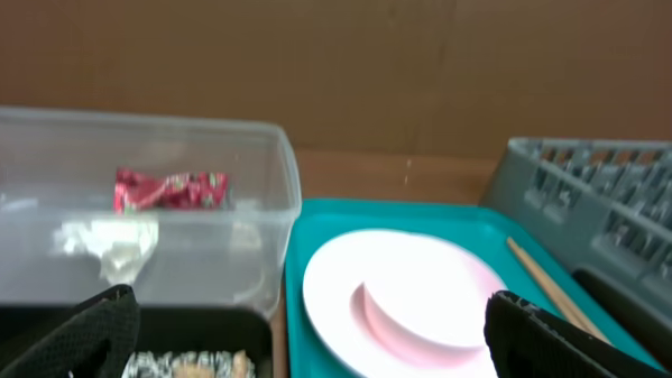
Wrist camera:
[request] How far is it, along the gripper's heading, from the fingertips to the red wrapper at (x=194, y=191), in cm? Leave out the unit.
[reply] 26.2
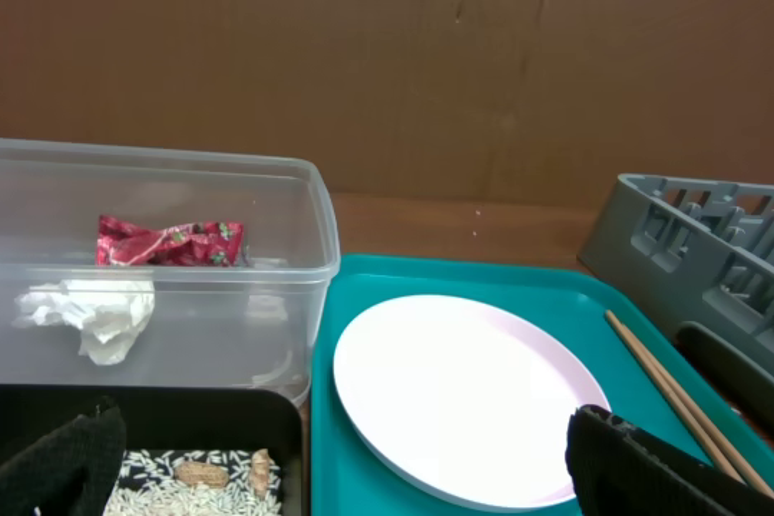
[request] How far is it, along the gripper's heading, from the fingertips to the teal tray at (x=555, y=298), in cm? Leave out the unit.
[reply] 32.3
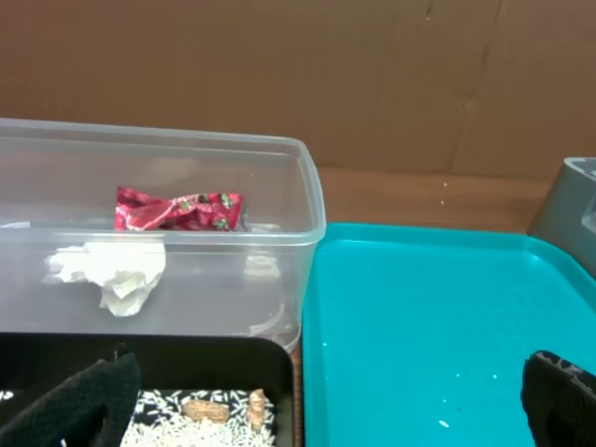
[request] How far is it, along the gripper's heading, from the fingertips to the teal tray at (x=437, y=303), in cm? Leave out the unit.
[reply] 23.3
